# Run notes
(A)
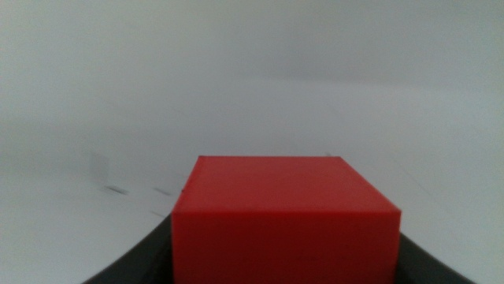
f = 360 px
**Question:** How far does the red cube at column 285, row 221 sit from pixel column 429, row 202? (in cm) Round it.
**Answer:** 19 centimetres.

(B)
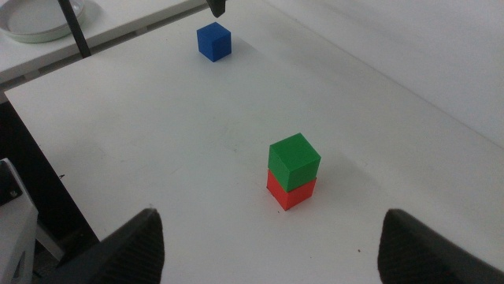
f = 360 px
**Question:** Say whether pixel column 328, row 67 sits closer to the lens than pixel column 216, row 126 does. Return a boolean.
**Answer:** False

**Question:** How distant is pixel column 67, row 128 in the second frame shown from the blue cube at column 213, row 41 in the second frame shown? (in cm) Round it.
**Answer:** 31 centimetres.

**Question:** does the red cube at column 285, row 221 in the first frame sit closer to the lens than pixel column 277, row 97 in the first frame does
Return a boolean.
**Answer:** True

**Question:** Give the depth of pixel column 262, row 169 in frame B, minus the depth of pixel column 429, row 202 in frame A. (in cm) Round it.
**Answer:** 33 centimetres.

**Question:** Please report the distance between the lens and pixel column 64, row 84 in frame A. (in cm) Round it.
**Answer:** 23 centimetres.

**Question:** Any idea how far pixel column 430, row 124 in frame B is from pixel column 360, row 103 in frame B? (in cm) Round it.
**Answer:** 13 centimetres.

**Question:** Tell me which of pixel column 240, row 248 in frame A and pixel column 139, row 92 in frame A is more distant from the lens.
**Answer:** Pixel column 139, row 92 in frame A.

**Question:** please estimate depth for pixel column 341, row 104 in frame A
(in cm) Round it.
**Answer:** 24 centimetres.

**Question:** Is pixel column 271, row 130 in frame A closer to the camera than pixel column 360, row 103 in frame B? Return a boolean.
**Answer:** True

